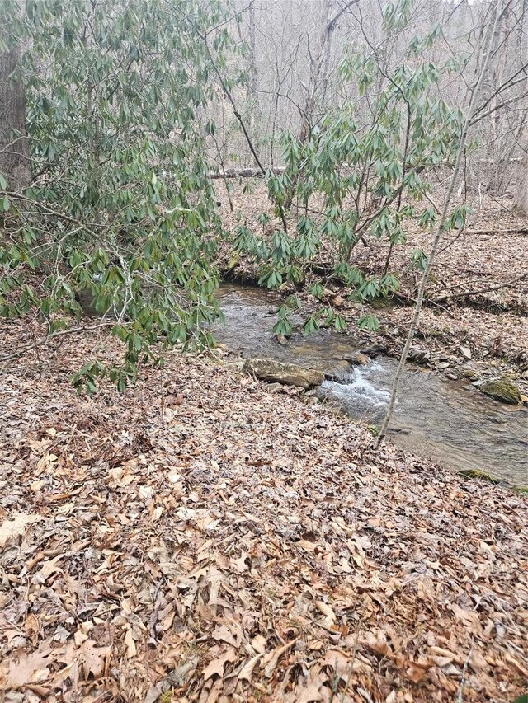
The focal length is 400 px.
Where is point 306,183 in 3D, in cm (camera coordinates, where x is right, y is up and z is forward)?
(65, 259, 614)

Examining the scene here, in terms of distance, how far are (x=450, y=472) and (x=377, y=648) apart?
2.71 metres

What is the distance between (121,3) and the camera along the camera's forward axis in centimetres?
503

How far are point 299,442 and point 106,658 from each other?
2.41 meters

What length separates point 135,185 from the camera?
5281 millimetres

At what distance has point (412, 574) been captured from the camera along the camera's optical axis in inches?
91.8

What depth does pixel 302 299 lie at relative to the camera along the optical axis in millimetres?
9172

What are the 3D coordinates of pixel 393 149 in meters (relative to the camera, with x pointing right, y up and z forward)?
(1.82, 2.86, 5.63)

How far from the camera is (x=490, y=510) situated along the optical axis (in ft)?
10.7

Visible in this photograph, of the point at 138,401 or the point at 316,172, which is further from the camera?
the point at 316,172

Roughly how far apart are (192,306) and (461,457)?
3.58 meters

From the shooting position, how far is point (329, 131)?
5.34 m

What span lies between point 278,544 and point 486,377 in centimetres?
521

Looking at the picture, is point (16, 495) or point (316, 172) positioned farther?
point (316, 172)

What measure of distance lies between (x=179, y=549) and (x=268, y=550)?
526 mm

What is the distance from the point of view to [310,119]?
7.53 m

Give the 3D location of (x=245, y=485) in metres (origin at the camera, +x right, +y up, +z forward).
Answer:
(-0.14, -1.01, 3.00)

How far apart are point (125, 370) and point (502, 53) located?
46.0 ft

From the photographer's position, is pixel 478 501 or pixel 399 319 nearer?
pixel 478 501

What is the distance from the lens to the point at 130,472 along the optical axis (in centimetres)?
290

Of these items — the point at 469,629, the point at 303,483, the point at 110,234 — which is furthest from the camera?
the point at 110,234

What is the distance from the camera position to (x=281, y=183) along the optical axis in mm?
5703

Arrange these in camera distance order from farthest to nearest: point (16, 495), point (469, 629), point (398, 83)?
point (398, 83) → point (16, 495) → point (469, 629)
